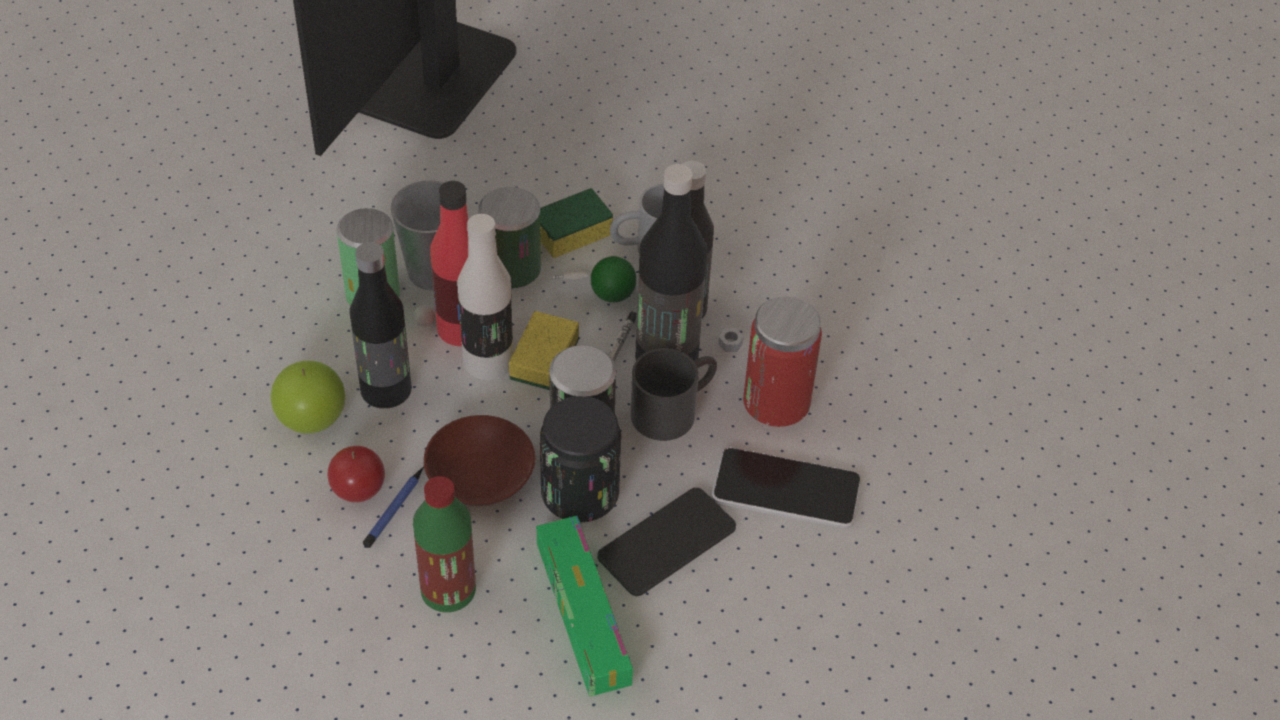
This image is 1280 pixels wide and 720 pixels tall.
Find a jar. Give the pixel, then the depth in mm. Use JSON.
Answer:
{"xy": [580, 458], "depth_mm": 1913}

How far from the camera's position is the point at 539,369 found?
210.3 cm

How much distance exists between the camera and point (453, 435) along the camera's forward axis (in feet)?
6.723

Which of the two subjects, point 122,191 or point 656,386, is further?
point 122,191

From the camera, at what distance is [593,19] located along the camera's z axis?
8.417ft

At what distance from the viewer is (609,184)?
2.350m

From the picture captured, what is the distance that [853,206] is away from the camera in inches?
92.03

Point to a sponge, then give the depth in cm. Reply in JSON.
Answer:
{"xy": [574, 222], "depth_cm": 225.2}

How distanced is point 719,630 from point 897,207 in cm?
68.7

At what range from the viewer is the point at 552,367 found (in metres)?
2.004

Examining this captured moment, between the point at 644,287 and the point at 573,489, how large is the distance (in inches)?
9.85

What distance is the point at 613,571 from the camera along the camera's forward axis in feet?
6.408

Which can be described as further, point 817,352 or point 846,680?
point 817,352

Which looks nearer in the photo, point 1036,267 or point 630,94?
point 1036,267

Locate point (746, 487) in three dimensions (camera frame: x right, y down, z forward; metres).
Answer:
(0.119, 0.143, 2.031)

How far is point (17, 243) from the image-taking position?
88.63 inches

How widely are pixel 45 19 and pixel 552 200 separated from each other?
794mm

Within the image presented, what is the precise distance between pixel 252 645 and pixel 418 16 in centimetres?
89.2

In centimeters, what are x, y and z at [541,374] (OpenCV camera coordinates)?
(-11.5, 1.7, 210.5)
